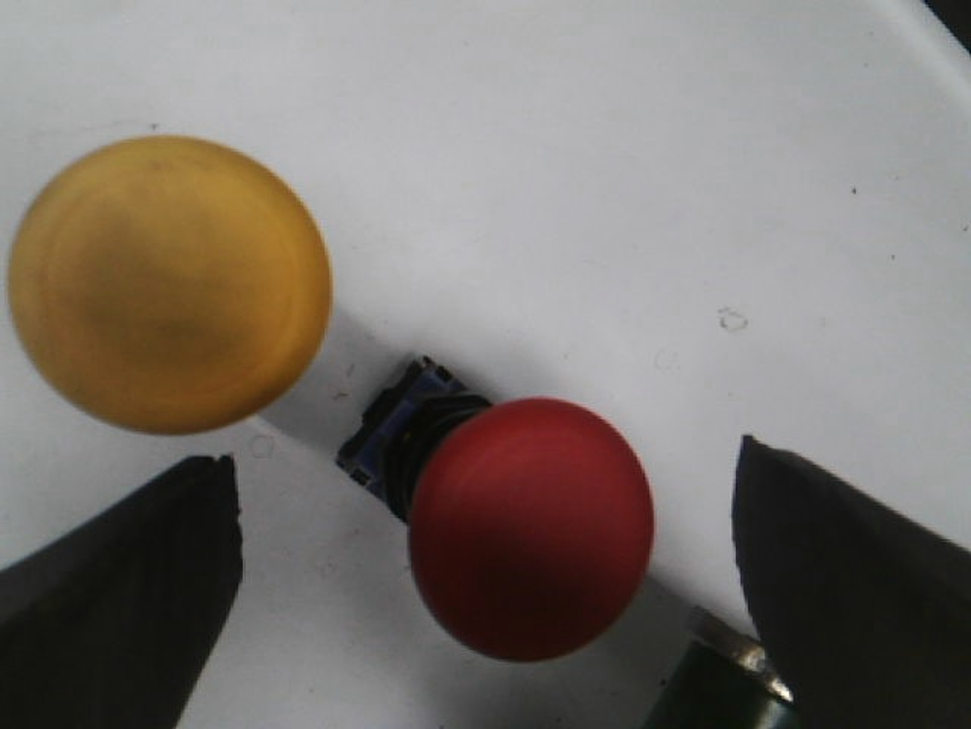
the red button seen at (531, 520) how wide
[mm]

I'd put it at 38 mm.

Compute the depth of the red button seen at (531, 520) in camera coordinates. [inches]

Around 4.3 in.

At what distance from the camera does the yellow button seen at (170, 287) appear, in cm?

Roughly 9.3 cm.

